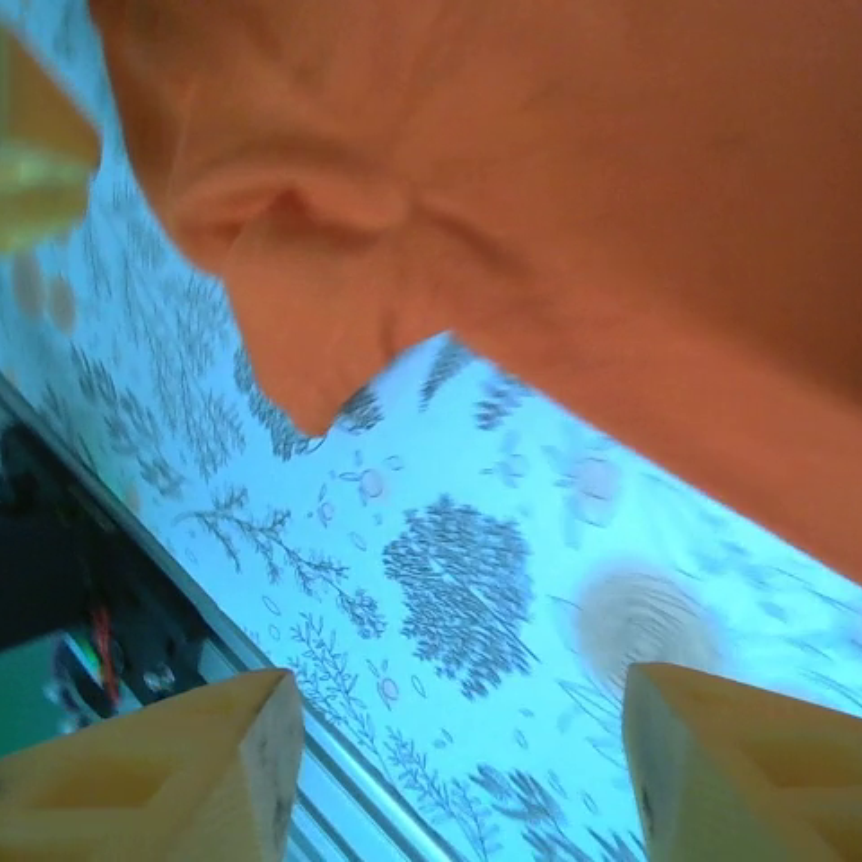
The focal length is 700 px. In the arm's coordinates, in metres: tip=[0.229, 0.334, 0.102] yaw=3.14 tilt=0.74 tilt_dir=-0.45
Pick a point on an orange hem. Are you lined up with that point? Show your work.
Orange hem: at (625, 417)
Spot straight below the gripper: (702, 537)
Gap right in the image ≈ -0.015 m
Gap up in the image ≈ 0.028 m
Image right, in the arm's axes = (cos(yaw), sin(yaw)) = (cos(3.14), sin(3.14)) = (-1.000, 0.002)
Image up, in the arm's axes = (-sin(yaw), cos(yaw)) = (-0.002, -1.000)
Move = gap right × image right + gap up × image up = -0.015 × (-1.000, 0.002) + 0.028 × (-0.002, -1.000) = (0.015, -0.028) m
Target = tip + move = (0.229, 0.334) + (0.015, -0.028) = (0.244, 0.306) m
Length of the move = √(0.015² + (-0.028)²) = 0.032 m
Lined up (within 0.02 m)? 0.032 ≥ 0.02, so no
